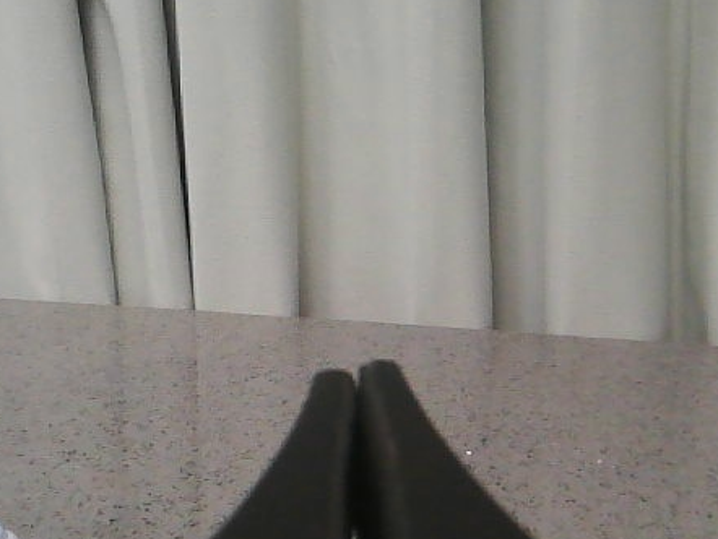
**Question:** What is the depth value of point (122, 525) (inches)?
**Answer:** 16.3 inches.

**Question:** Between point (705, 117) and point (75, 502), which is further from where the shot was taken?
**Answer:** The more distant is point (705, 117).

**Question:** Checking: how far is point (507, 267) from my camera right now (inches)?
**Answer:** Maybe 26.9 inches.

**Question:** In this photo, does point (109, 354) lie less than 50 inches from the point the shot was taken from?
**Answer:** Yes

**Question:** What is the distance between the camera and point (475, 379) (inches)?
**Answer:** I'd estimate 23.1 inches.

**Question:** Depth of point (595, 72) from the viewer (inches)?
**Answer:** I'd estimate 24.2 inches.

